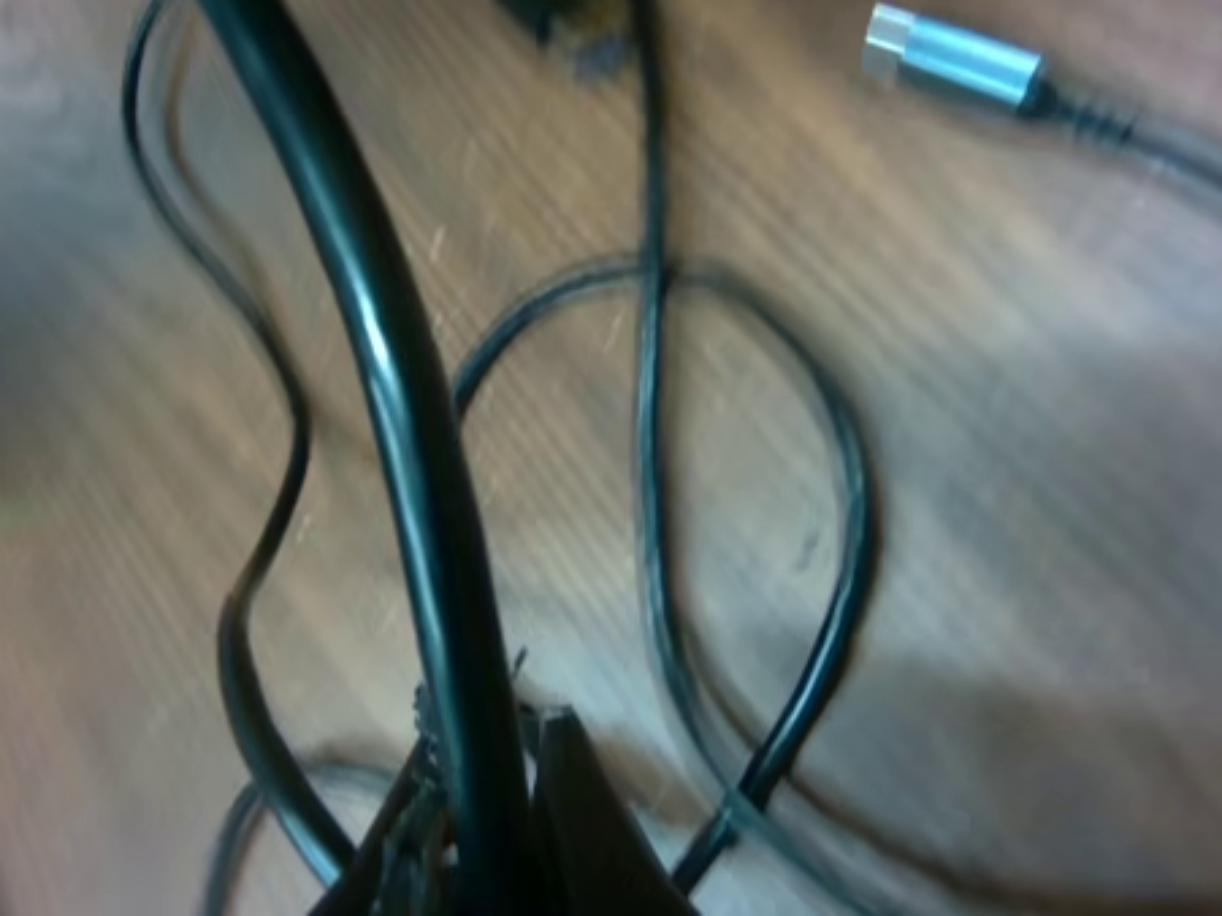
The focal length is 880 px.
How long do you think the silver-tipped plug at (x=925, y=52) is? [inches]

1.2 inches

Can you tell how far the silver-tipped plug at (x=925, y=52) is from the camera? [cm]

14.9 centimetres

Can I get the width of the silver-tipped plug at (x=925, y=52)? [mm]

11 millimetres

